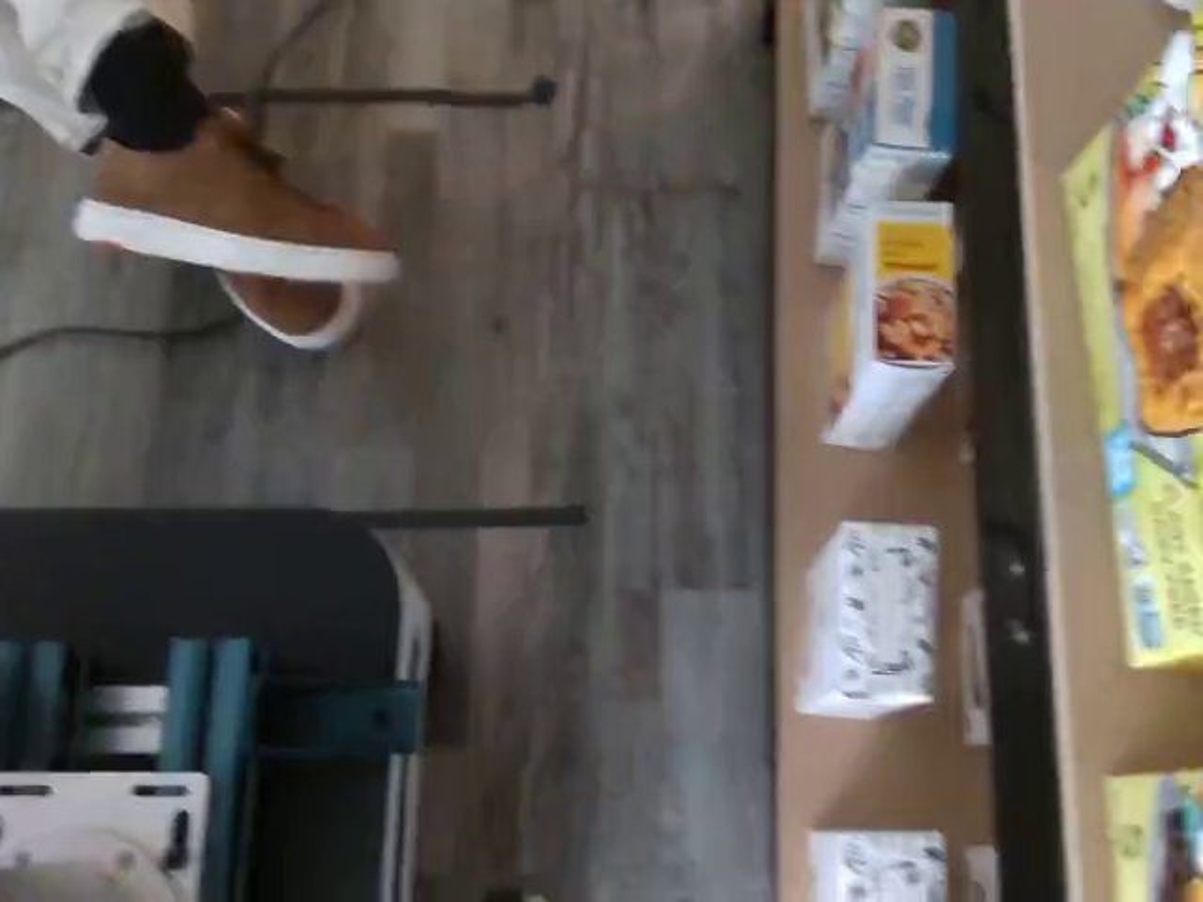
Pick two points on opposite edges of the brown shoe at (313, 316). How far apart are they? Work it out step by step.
Actual size ~ 11.1 cm
Edges: (241, 308), (357, 321)
Size in the image = sqrt((357 - 241)**2 + (321 - 308)**2) = 117 px
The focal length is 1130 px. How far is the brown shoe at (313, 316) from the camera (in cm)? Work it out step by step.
Distance from the camera = focal length * actual size / size in the image = 1130 * 11.1 / 117 = 107.2 cm
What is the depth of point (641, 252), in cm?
116.4
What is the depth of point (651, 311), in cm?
114.4
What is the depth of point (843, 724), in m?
0.952
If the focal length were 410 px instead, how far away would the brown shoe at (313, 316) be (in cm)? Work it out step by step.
Distance from the camera = focal length * actual size / size in the image = 410 * 11.1 / 117 = 38.9 cm
